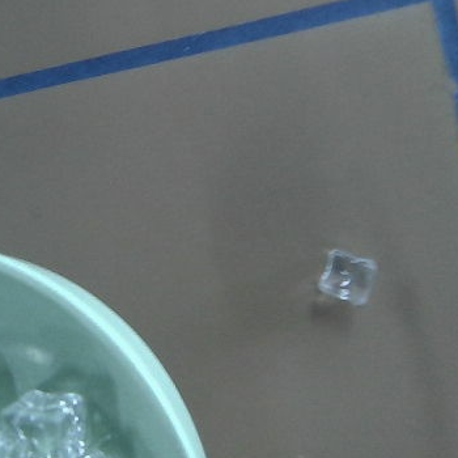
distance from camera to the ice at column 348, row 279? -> Approx. 26.4 centimeters.
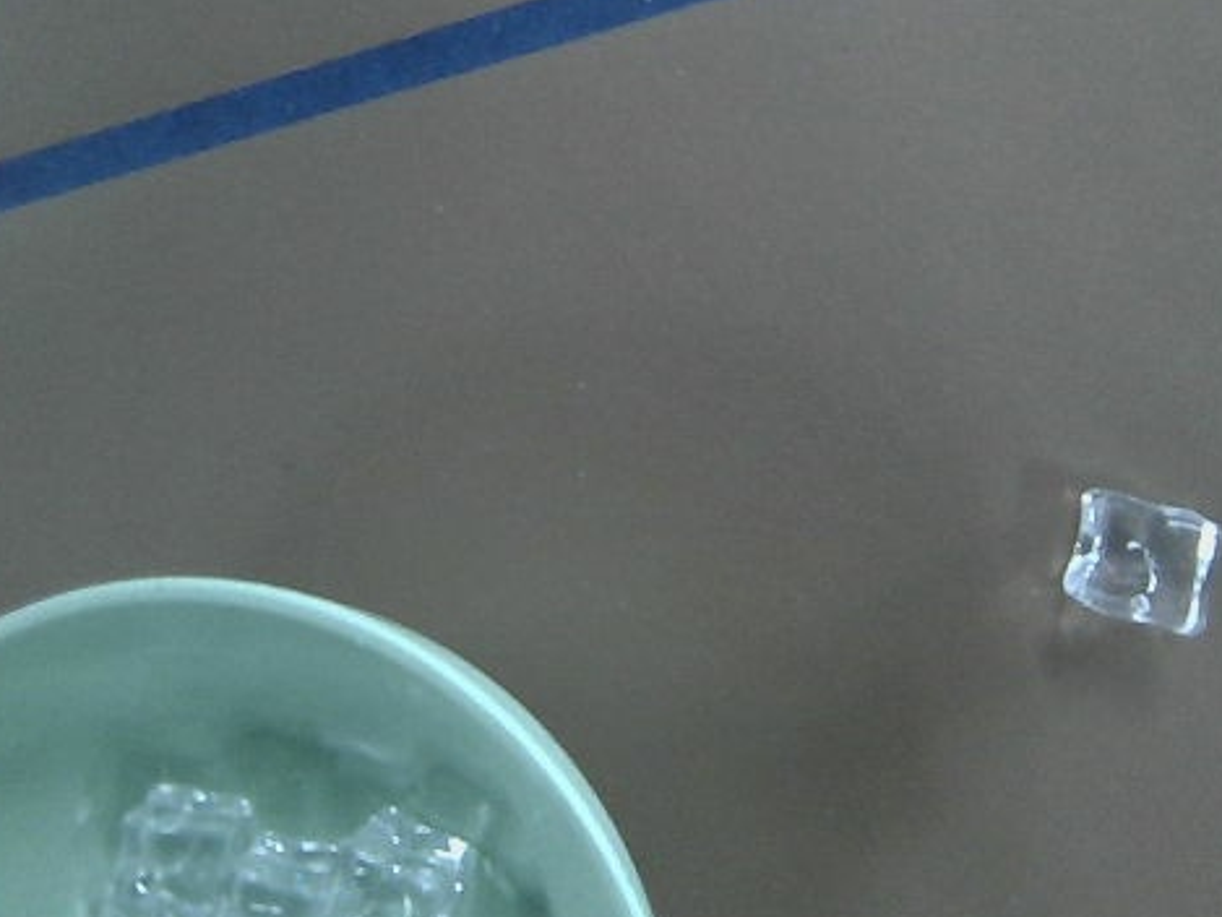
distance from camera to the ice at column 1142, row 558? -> Approx. 19.8 centimeters.
